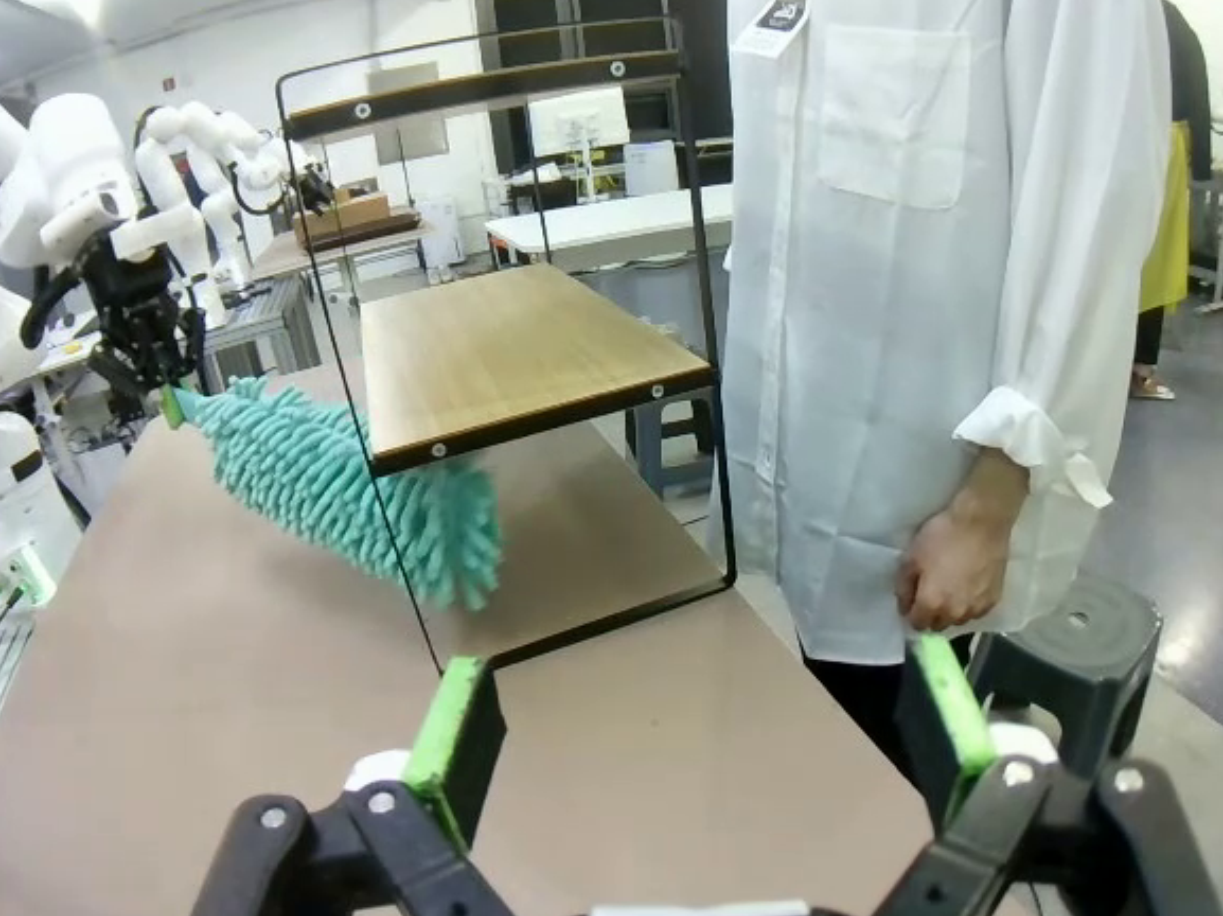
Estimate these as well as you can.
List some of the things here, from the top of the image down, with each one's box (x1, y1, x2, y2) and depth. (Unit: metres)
- white table: [485, 184, 733, 271], 1.839 m
- gray plastic stool: [969, 577, 1162, 778], 0.917 m

